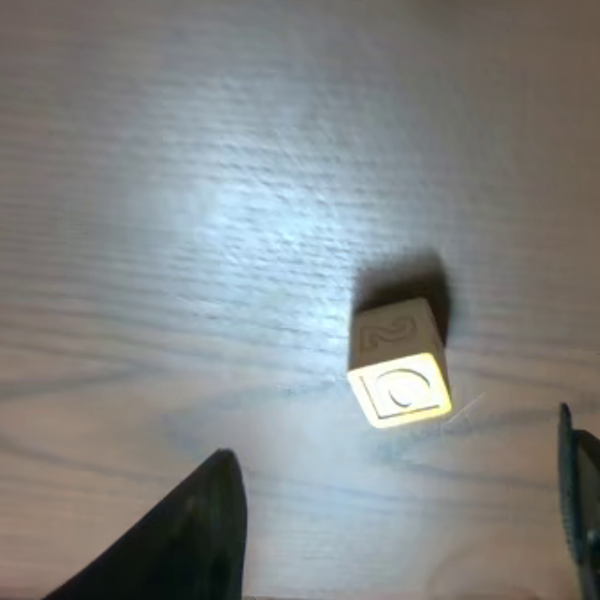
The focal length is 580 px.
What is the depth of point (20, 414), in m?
0.25
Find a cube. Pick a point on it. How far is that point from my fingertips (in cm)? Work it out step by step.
Where the fingertips would meet: pixel (385, 488), depth ~ 9.5 cm
Cube: pixel (398, 368), depth ~ 19.2 cm
Forward = object depth - fingertip depth = 19.2 - 9.5 = 9.7 cm
Right of the fingertips ~ 0.4 cm
Down from the fingertips ~ -0.4 cm
Distance = sqrt(forward**2 + right**2 + down**2) = sqrt(9.7**2 + 0.4**2 + (-0.4)**2) = 9.7 cm
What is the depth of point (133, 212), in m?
0.20
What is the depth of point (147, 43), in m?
0.17
